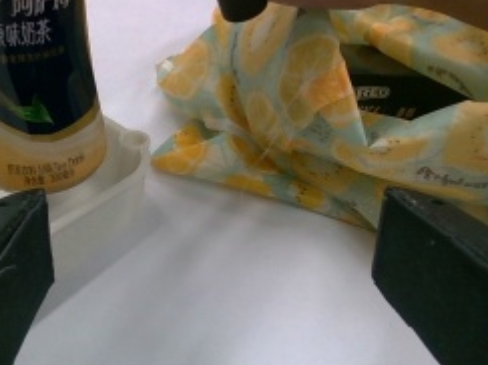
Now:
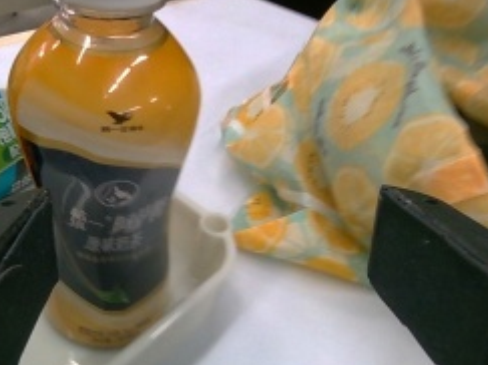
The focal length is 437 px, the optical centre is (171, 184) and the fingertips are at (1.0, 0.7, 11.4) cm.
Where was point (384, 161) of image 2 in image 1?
[277, 79]
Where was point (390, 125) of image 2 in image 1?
[283, 46]
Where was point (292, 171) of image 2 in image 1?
[213, 99]
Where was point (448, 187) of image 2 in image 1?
[319, 93]
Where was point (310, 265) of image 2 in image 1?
[228, 183]
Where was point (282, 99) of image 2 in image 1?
[205, 34]
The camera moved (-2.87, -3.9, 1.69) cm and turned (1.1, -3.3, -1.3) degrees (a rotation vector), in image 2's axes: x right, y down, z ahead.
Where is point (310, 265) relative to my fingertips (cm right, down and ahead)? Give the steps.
Match in image 1: (228, 183)
Lens distortion: small
With the camera's turn undone = (228, 183) rotated by (-1.1, 3.3, 1.3) degrees = (254, 193)
Disparity in y = 193 - 265 = -72 px
Pixels from centre = 193 - 184 = 9 px
Depth = (focal length * move down - pixels from centre * move ahead) / disparity = (437 * (-3.9) - 9 * 1.69) / (-72) = (-1704.3 - 15.21) / (-72) = -1719.51 / (-72) = 23.9 cm
Right of the camera = (x - centre x) * depth / focal length = (310 - 171) * 23.9 / 437 = 7.6 cm
Down from the camera = (y - centre y) * depth / focal length = (265 - 184) * 23.9 / 437 = 4.4 cm
Offset = (right, down, depth) - fingertips = (7.6, 4.4, 23.9) - (1.0, 0.7, 11.4) = (6.6, 3.7, 12.5) cm
If I closed now, would that point be between the fingertips? no
